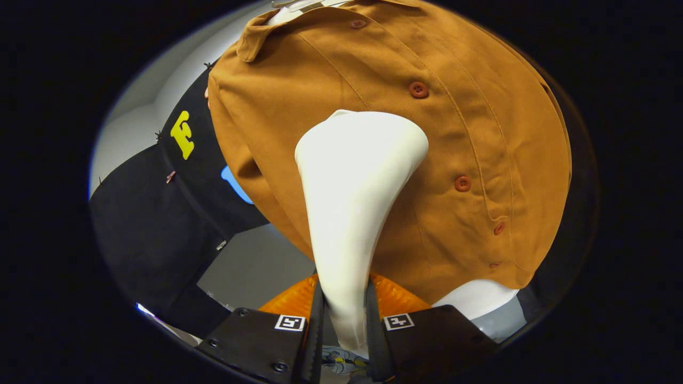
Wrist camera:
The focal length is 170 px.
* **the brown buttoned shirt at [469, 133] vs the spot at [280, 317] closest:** The spot at [280, 317].
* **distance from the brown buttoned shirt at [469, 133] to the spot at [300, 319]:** 7.3 inches.
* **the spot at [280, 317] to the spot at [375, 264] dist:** 6.3 inches.
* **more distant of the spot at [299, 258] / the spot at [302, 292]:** The spot at [299, 258].
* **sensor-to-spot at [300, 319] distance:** 2.4 inches.
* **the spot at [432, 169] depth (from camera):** 5.4 inches.
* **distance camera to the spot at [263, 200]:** 7.6 inches.
